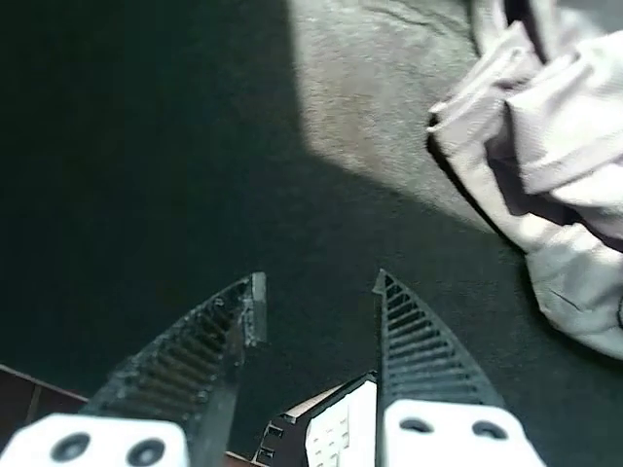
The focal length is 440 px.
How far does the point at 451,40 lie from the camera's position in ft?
0.801

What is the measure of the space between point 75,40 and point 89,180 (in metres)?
0.083

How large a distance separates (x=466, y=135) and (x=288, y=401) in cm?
19.1

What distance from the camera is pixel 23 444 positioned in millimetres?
70

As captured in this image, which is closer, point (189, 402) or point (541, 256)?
point (189, 402)

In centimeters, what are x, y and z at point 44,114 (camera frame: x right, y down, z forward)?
(-15.6, -6.9, 27.0)

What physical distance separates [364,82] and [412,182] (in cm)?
6.3

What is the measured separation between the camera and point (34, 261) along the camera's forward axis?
0.925 ft

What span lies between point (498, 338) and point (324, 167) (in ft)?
0.466

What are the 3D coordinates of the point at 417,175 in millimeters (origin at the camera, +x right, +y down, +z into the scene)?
(67, -30, 254)

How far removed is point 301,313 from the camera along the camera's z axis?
0.269 meters

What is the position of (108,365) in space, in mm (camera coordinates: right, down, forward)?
(-123, 89, 285)

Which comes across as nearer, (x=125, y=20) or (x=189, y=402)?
(x=189, y=402)

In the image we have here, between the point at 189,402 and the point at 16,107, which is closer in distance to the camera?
the point at 189,402

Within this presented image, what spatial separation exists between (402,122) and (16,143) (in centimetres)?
23.5

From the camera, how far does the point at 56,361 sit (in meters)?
0.288

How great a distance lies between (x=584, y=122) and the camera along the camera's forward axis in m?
0.244

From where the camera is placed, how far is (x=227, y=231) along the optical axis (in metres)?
0.268

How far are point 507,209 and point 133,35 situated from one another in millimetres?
237

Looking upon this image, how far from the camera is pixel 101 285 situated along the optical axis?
0.279 m

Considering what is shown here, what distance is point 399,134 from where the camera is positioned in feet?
0.827
